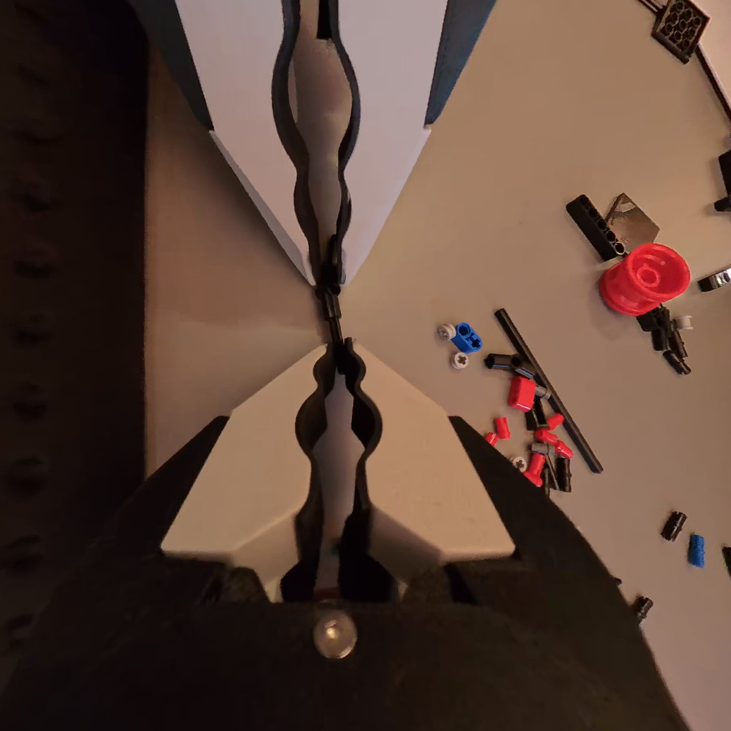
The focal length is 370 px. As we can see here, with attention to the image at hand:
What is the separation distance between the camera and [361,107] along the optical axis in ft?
0.334

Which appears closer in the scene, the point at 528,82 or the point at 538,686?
the point at 538,686

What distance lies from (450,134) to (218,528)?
0.688 ft

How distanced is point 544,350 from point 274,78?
16.4cm

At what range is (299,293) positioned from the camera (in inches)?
6.12

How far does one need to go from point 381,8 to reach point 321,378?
0.300 feet

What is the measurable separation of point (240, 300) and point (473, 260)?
0.115 m

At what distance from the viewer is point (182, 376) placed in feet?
0.441

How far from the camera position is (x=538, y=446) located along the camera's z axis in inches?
6.95

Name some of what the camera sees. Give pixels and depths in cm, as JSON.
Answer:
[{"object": "thin black pin", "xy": [335, 329], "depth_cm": 15.4}, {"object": "connector", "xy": [329, 300], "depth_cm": 15.3}, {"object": "long black axle", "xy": [543, 381], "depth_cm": 18.6}, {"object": "red wheel hub", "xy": [644, 277], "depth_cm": 20.7}]

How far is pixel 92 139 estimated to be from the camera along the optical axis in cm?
12.2

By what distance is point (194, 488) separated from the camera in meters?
0.071

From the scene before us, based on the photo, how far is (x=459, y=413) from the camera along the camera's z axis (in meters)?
0.172

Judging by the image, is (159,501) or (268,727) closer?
(268,727)

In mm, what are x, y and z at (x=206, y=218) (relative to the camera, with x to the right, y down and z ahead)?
(-65, -59, 147)

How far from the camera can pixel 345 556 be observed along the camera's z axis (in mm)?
143

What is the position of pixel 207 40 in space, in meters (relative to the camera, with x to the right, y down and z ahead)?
(-0.039, -0.079, 0.090)

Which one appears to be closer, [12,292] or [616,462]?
[12,292]
